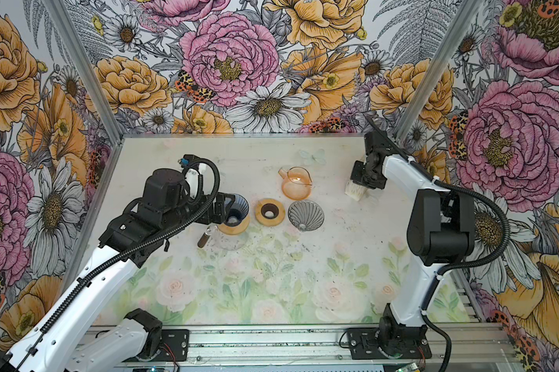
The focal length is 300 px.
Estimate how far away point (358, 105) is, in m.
1.17
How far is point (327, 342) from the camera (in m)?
0.77
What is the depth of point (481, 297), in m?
0.86
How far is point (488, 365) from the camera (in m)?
0.75
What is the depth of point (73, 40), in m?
0.93
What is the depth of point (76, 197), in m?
0.99
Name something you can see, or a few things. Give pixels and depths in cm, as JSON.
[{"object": "grey ribbed dripper", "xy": [306, 215], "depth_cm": 95.7}, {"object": "clear glass carafe brown handle", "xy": [226, 242], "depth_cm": 93.9}]
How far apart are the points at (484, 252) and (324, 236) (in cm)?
44.3
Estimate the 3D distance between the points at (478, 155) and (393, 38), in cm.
44.3
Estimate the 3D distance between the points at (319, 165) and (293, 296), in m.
0.50
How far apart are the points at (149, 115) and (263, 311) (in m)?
0.84
